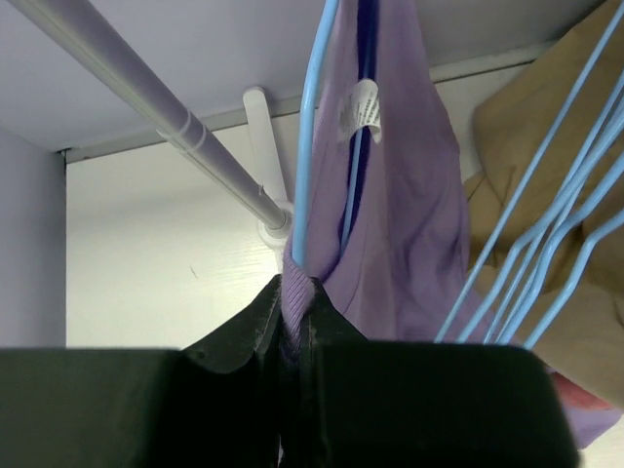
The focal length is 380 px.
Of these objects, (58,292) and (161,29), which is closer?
(161,29)

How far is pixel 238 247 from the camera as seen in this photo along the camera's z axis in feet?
1.600

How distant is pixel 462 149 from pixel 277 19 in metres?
0.255

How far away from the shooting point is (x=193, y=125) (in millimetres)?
216

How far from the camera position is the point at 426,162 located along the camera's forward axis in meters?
0.428

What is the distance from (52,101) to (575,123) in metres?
0.605

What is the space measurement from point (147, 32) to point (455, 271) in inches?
16.06

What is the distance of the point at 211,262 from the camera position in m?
0.491

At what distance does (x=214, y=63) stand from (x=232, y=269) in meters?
0.246

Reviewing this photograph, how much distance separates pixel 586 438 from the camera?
1.178 ft

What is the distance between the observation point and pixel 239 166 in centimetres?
28.8

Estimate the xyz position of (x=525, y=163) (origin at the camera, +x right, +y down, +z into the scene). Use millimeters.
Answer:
(231, -82, 403)

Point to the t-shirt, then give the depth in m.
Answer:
[400, 224], 0.415 m

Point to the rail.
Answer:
[146, 93]

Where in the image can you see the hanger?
(306, 146)

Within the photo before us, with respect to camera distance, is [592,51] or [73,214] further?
[73,214]

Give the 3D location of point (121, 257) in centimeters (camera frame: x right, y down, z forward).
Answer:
(-25.6, 2.4, 52.0)

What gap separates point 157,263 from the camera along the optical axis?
507 millimetres

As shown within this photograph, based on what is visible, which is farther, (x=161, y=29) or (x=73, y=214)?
(x=73, y=214)

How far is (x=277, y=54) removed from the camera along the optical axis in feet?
1.436
